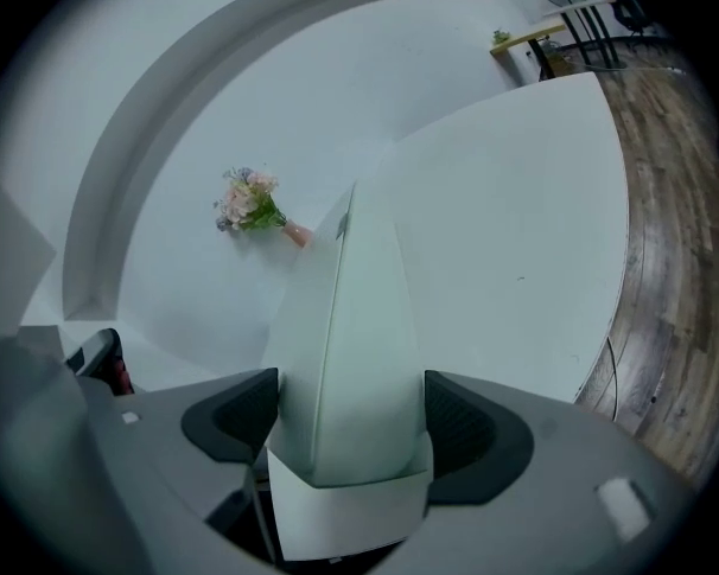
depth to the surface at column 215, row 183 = 390 mm
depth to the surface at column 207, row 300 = 484 mm
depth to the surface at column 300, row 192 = 500 mm
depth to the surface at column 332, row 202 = 547 mm
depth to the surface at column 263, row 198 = 338 mm
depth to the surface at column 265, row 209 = 361 mm
